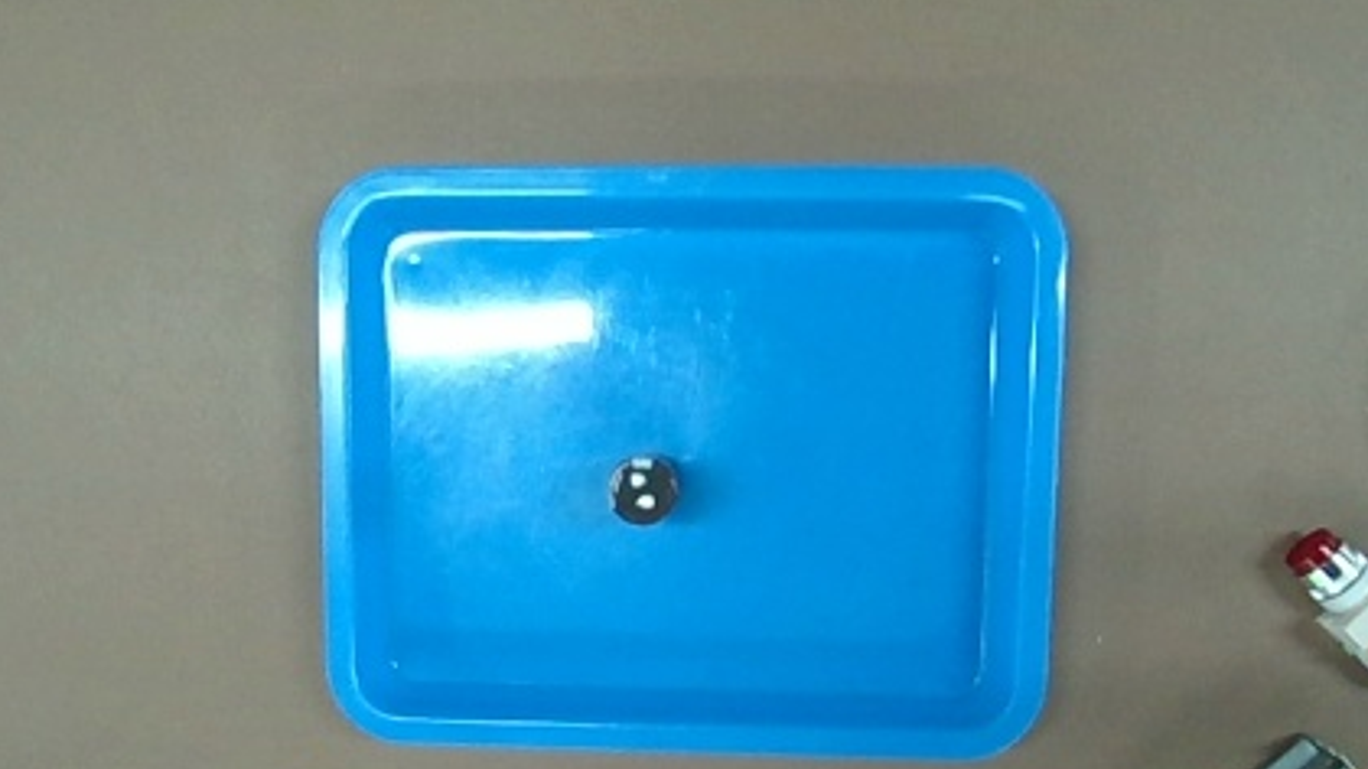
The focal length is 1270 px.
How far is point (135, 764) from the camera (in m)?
0.632
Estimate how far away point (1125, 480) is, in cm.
58.9
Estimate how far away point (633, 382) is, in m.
0.595
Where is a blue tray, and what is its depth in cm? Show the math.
Location: (828, 347)
Edge pixels: (324, 464), (1056, 464)
Size in pixels = 1056 − 324 = 732 px
Physical size ≈ 33.2 cm
Depth = focal length × physical size ÷ size in pixels = 1270 × 33.2 ÷ 732 = 57.6 cm
